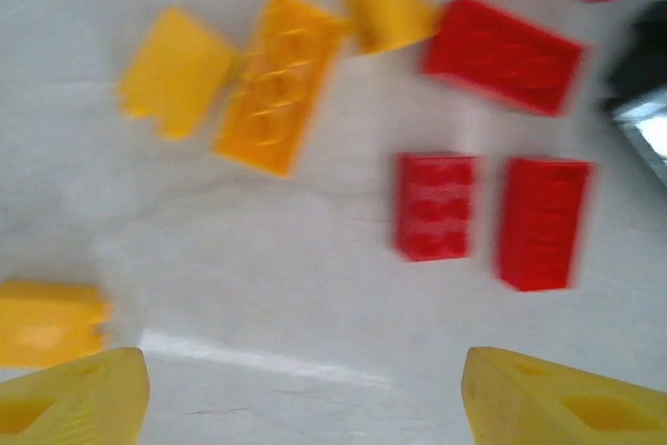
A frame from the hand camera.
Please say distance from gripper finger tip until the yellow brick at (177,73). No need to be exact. roughly 12 centimeters
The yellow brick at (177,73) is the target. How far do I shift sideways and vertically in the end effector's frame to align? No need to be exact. left: 5 centimeters / up: 4 centimeters
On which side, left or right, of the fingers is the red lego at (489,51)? right
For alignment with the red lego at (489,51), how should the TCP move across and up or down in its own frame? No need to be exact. right: 8 centimeters / up: 5 centimeters
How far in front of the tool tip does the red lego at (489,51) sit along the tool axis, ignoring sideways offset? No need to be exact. roughly 12 centimeters
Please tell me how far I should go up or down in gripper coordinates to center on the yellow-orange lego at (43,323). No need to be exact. down: 5 centimeters
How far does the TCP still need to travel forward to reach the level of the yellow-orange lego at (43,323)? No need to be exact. roughly 7 centimeters
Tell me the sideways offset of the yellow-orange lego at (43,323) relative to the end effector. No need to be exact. left: 10 centimeters
